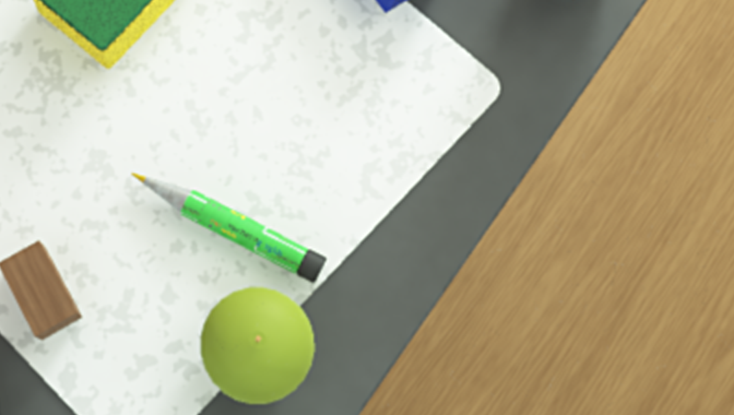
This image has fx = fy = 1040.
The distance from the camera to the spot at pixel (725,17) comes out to 151.5 cm.
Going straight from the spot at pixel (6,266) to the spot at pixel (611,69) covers 106.0 cm.
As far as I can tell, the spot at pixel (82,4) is 62.2 cm from the camera.
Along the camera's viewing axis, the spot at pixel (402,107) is 67.4 cm out.
